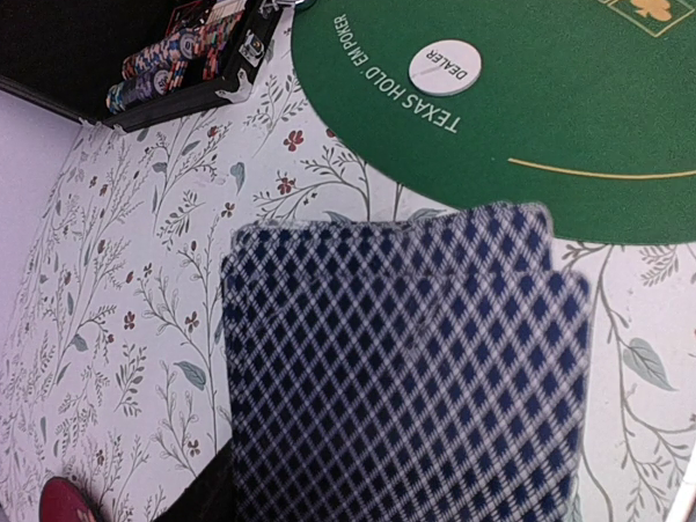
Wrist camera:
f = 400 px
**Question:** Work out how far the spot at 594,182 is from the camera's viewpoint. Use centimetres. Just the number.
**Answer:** 17.1

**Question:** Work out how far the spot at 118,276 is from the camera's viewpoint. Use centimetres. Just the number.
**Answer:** 31.5

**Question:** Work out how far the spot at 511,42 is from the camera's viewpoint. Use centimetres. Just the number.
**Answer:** 21.2

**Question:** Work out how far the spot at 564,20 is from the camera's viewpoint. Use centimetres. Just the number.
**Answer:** 20.0

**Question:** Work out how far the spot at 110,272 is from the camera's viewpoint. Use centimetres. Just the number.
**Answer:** 32.1

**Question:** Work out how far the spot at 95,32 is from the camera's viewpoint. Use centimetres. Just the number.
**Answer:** 35.1

